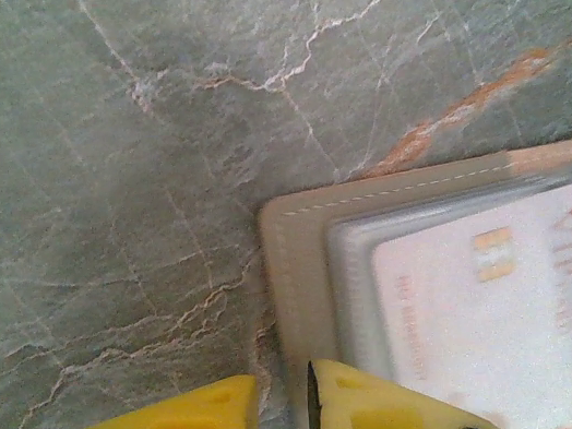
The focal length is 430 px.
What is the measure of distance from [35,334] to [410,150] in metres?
0.090

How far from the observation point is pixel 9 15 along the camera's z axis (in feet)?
0.243

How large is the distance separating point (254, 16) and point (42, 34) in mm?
39

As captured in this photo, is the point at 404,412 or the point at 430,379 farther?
the point at 430,379

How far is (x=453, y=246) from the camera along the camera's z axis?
0.303 feet

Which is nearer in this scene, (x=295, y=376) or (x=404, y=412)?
(x=404, y=412)

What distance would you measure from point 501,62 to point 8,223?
0.109m

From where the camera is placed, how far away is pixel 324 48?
8.7 cm

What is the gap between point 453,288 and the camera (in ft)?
0.308

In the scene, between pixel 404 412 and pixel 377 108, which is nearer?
pixel 404 412

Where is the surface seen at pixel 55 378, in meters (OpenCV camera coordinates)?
(-0.051, 0.036, 0.092)

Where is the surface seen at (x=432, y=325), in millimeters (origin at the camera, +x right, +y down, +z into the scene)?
(32, 25, 95)

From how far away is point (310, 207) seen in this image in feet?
0.310

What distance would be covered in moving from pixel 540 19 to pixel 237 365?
0.104m

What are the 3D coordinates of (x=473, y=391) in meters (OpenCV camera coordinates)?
(0.044, 0.041, 0.100)

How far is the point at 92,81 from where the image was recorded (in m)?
0.079

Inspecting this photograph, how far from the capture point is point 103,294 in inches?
3.52

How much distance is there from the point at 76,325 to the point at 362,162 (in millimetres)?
71

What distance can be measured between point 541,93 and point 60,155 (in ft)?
0.345

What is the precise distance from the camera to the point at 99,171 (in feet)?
0.274

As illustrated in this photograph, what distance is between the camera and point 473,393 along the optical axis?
10.0cm
